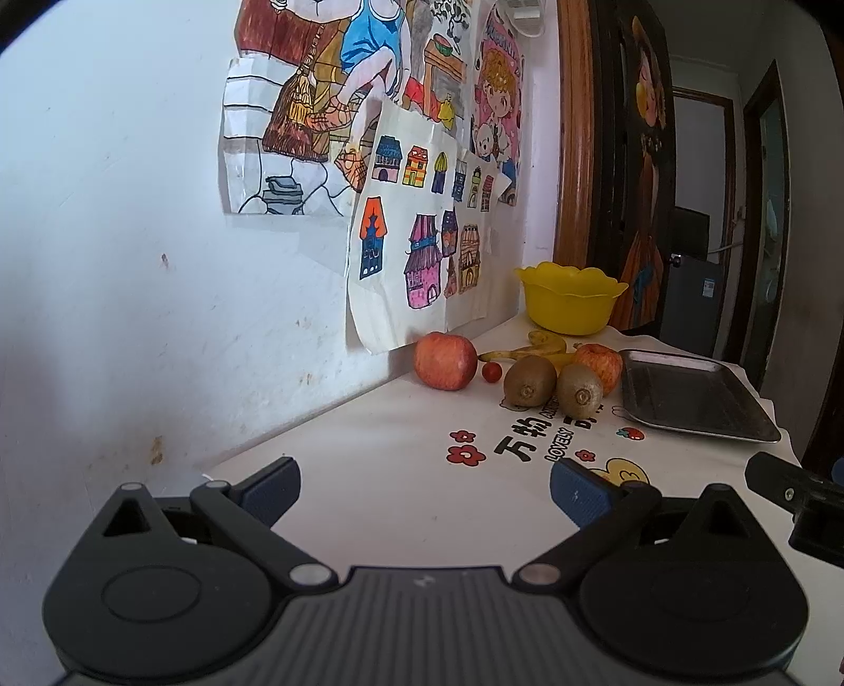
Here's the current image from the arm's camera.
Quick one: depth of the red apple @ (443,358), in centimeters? 41.2 cm
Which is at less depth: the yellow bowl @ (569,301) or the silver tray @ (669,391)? the silver tray
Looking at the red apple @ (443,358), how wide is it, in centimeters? 6.9 cm
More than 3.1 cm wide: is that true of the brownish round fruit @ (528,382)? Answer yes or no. yes
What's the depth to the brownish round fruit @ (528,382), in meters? 0.382 m
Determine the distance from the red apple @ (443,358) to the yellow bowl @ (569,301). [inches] 13.4 in
